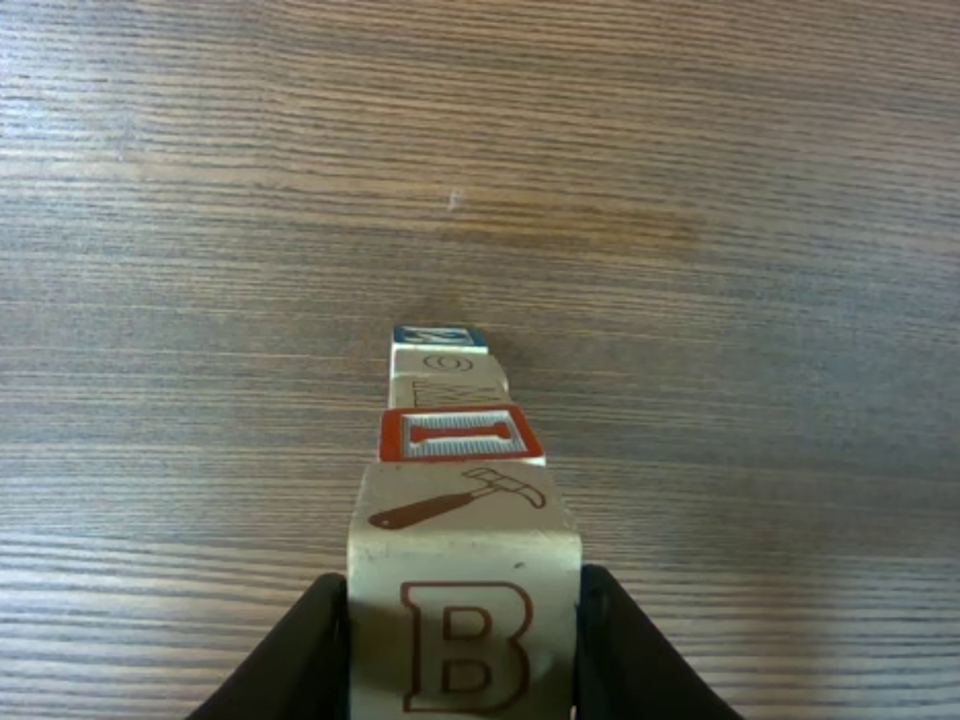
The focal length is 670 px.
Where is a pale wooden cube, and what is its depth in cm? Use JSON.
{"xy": [464, 540], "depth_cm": 8.7}
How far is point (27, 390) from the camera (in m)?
0.22
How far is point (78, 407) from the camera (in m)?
0.23
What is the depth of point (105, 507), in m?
0.24
